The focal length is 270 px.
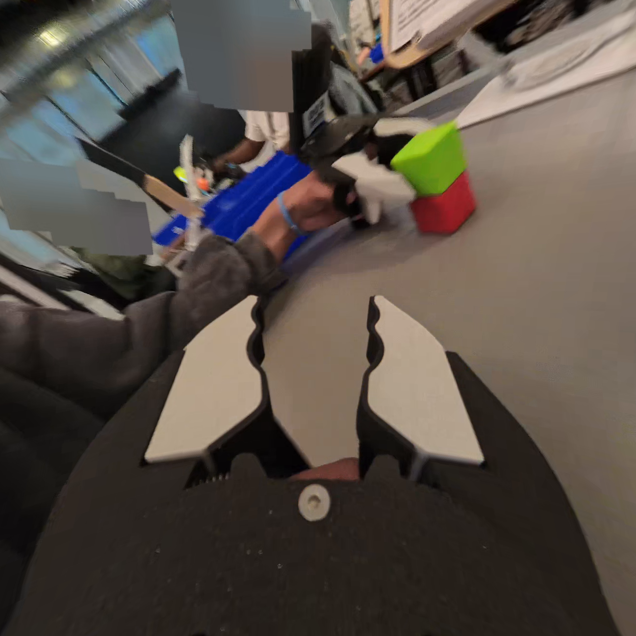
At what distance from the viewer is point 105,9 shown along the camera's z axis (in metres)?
3.112

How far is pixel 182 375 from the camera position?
0.081 metres

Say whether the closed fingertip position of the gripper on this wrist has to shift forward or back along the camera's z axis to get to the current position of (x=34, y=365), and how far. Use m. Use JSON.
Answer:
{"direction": "forward", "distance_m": 0.138}

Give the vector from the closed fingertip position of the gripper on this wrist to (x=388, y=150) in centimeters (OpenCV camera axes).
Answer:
(7.7, -17.2, 14.5)

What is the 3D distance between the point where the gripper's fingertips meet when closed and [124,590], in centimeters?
11.9

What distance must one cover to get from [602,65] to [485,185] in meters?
0.197

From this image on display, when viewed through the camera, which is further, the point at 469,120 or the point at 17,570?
the point at 469,120

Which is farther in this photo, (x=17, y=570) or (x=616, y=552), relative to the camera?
(x=17, y=570)

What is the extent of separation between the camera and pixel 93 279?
205.8 centimetres

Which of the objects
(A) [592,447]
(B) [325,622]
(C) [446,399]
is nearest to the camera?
(B) [325,622]

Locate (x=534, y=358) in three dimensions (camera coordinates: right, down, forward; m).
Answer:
(0.121, 0.023, 0.149)

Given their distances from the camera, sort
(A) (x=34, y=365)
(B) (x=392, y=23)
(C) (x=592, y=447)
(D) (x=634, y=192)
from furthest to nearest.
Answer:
(B) (x=392, y=23) > (A) (x=34, y=365) > (D) (x=634, y=192) > (C) (x=592, y=447)

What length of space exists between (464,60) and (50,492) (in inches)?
154.77

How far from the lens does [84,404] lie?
0.297 m

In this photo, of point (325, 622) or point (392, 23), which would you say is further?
point (392, 23)

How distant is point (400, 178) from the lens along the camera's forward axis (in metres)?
0.235

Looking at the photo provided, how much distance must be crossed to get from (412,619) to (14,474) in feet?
1.063

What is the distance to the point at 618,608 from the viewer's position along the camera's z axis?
0.283ft

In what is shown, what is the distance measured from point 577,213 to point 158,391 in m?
0.279

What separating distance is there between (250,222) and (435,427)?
16.28 inches

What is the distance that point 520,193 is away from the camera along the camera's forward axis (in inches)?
9.53

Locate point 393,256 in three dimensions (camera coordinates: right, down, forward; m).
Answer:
(0.082, -0.068, 0.293)

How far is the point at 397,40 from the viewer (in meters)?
0.369

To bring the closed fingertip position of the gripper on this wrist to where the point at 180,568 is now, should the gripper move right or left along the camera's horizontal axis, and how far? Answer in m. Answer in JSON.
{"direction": "left", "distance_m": 0.021}

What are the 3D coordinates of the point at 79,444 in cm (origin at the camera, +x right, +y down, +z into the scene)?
(-23.5, 12.4, 26.2)

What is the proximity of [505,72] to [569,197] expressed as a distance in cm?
35.2

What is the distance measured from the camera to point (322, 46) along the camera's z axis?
9.09 inches
